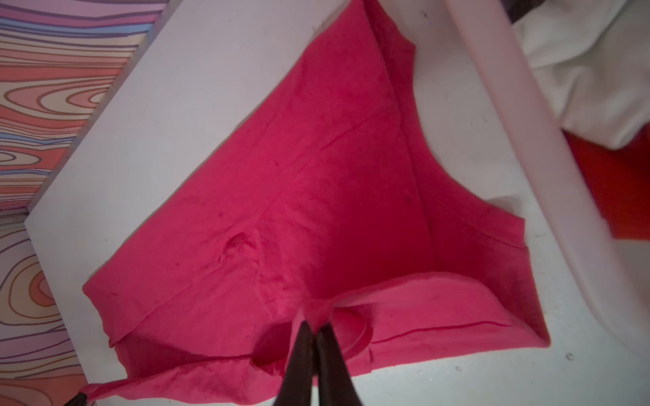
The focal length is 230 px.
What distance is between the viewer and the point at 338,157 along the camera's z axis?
0.715 ft

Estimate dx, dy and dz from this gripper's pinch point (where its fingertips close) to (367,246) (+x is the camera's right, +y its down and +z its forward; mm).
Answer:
(52, -10, 125)

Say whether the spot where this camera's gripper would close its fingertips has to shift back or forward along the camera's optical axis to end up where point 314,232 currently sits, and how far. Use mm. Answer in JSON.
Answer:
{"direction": "forward", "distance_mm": 147}

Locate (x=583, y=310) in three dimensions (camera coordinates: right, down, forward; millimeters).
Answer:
(194, 74, 164)

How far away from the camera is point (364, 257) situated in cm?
22.3

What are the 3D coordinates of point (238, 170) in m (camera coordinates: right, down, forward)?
(-0.090, -0.035, 0.269)

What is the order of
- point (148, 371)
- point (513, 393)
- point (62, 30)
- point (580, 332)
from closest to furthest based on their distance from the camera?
point (580, 332), point (513, 393), point (62, 30), point (148, 371)

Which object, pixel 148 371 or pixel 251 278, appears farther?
pixel 148 371

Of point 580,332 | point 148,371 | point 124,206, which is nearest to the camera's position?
point 580,332

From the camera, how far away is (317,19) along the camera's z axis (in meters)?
0.210

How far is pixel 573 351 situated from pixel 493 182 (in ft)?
0.432

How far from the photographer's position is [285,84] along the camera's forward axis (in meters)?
0.226

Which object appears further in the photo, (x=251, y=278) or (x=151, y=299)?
(x=151, y=299)

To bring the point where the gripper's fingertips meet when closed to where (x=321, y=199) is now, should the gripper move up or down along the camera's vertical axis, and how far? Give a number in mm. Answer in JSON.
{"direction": "up", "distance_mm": 52}

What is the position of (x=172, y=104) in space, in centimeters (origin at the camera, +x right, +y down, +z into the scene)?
(-19.1, -12.2, 30.4)

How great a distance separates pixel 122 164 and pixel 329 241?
36.6cm

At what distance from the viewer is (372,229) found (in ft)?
0.706

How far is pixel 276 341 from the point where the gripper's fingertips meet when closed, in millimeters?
232

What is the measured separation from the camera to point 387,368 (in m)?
0.233

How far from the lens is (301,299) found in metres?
0.260

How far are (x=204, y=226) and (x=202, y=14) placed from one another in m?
0.240

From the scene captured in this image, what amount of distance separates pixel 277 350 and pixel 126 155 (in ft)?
1.183

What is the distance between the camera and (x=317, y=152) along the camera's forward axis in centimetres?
22.6

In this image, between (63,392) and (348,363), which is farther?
(63,392)

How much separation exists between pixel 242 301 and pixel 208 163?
0.174 meters

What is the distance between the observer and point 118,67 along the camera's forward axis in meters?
0.346

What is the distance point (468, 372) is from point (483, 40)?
0.795ft
